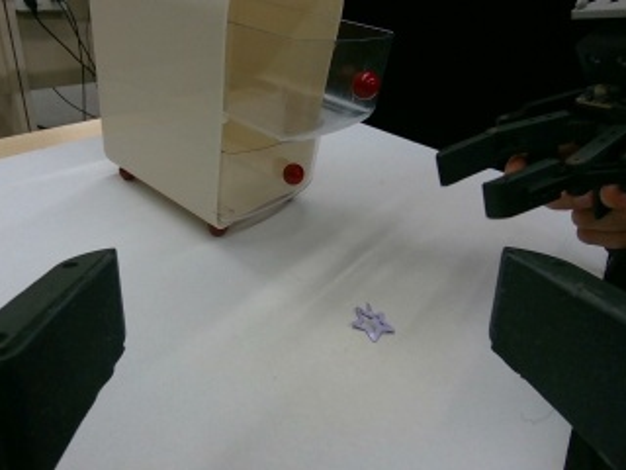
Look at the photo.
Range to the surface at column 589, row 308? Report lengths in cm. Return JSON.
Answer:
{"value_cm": 7.0}
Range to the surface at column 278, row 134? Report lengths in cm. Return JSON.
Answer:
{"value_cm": 27.0}
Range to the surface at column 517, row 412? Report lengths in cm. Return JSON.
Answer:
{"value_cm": 26.2}
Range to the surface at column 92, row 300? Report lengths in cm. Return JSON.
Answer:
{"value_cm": 7.3}
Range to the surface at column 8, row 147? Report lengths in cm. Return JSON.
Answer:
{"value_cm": 45.9}
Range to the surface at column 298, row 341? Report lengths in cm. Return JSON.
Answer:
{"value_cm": 27.3}
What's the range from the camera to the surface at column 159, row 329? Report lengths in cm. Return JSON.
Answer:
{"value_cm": 25.9}
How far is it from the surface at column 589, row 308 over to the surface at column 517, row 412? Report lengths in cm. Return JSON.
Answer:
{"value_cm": 22.7}
